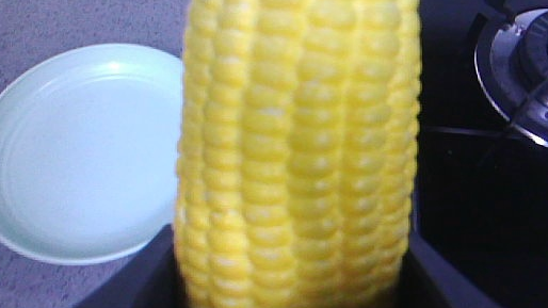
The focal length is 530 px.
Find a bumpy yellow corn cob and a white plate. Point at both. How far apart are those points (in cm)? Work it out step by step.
Bumpy yellow corn cob: at (295, 167), depth ≈ 8.8 cm
White plate: at (73, 157), depth ≈ 43.7 cm
Difference in the image plane ≈ 17.8 cm
Depth difference = 43.7 - 8.8 = 34.9 cm
Straight-line distance = sqrt(difference in the image plane^2 + depth difference^2) = sqrt(17.8^2 + 34.9^2) = 39.2 cm
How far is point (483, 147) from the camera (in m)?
0.450
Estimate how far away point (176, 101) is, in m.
0.458
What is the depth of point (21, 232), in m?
0.393
